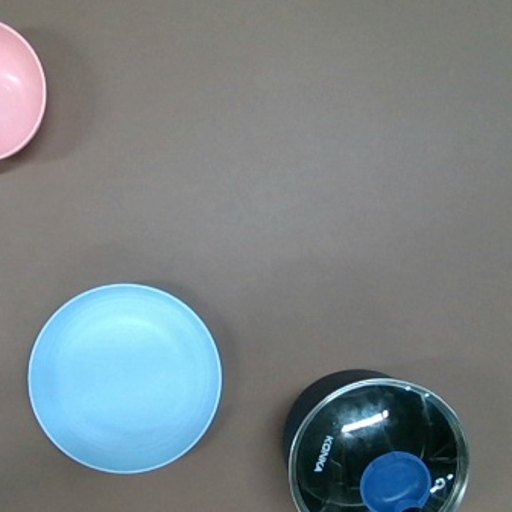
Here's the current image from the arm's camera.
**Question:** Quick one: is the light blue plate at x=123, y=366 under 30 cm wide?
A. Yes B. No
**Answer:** A

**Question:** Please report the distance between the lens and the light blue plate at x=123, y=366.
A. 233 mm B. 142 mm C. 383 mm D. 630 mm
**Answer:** D

